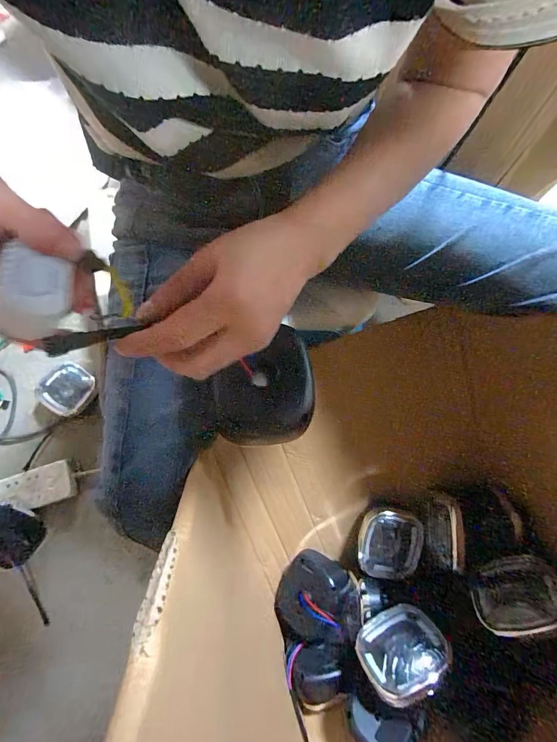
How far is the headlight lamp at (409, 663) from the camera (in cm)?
47.8
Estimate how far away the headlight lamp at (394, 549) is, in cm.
59.3
